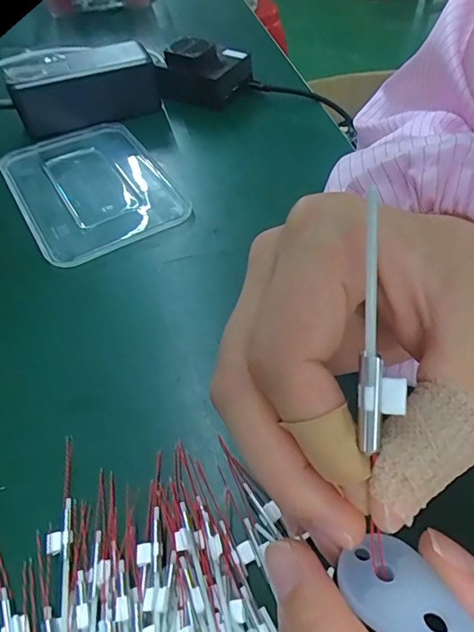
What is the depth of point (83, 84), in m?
0.417
